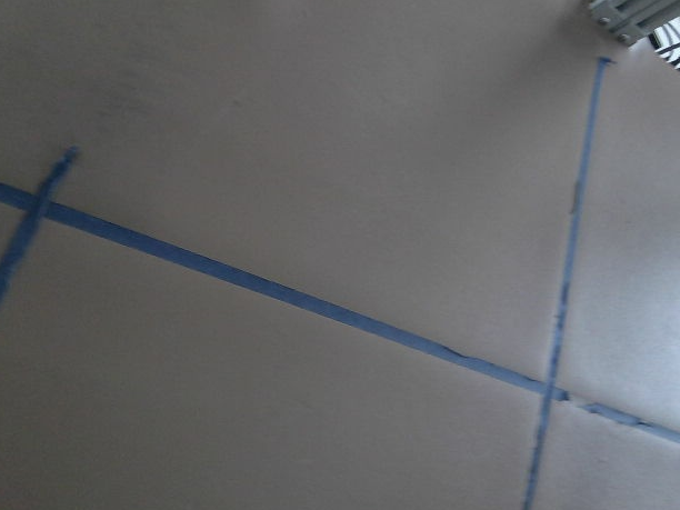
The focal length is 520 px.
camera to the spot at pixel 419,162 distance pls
16.0 in.
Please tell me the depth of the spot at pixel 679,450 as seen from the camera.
About 19.7 in from the camera.
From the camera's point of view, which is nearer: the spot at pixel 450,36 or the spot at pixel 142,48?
That's the spot at pixel 142,48.
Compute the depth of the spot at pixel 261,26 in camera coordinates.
Maybe 14.2 in.
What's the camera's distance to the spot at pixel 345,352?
Estimated at 13.9 in.
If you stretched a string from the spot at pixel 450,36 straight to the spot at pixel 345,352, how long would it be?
Estimated: 11.1 in.
